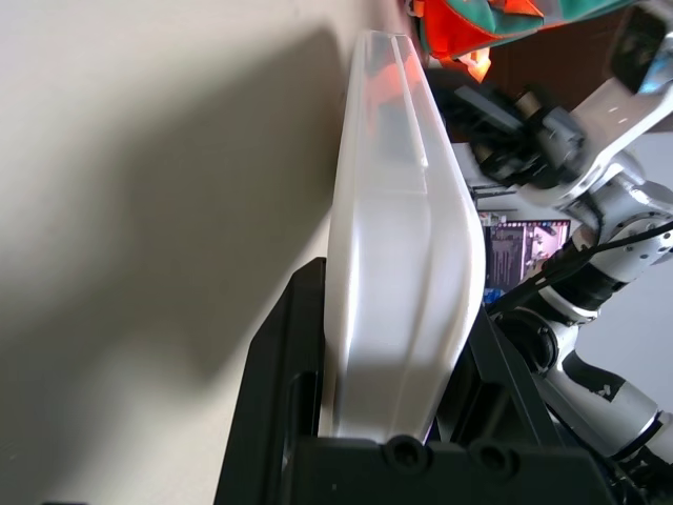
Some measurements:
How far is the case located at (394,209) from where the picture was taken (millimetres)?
78 mm from the camera.
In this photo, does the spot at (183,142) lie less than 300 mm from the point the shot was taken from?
yes
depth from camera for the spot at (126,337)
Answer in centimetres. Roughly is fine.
The camera is 11 cm from the spot at (126,337).
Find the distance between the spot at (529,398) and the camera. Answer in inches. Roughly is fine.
Depth: 3 in.
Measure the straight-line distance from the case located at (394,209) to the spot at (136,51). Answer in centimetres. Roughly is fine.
Around 8 cm.
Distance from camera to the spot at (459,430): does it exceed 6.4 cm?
yes
